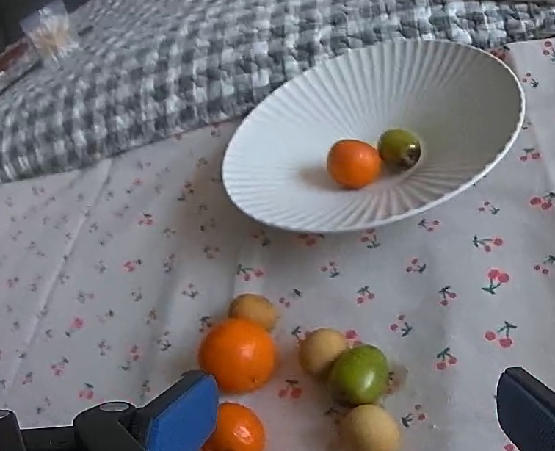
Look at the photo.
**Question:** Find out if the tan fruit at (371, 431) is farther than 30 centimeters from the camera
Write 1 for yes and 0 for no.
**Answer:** 0

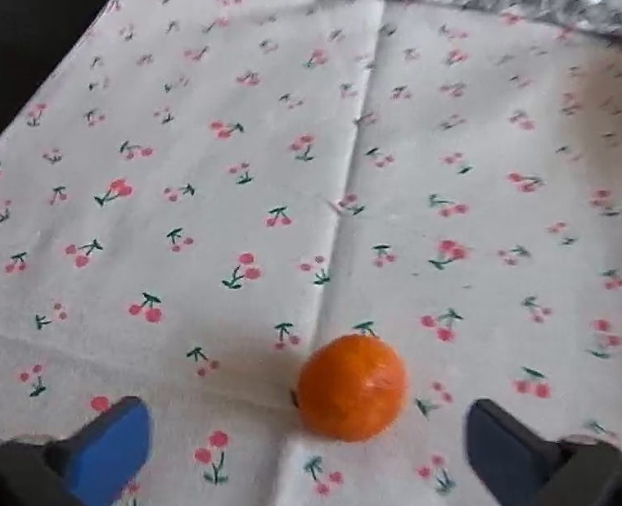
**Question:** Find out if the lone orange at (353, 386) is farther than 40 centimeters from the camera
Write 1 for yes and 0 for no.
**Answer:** 0

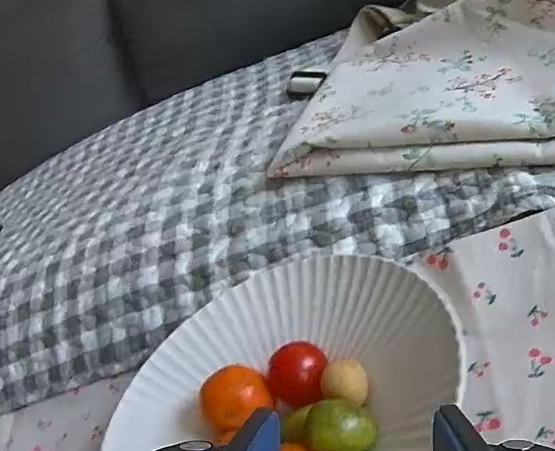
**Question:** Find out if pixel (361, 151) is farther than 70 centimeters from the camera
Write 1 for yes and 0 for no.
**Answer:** 0

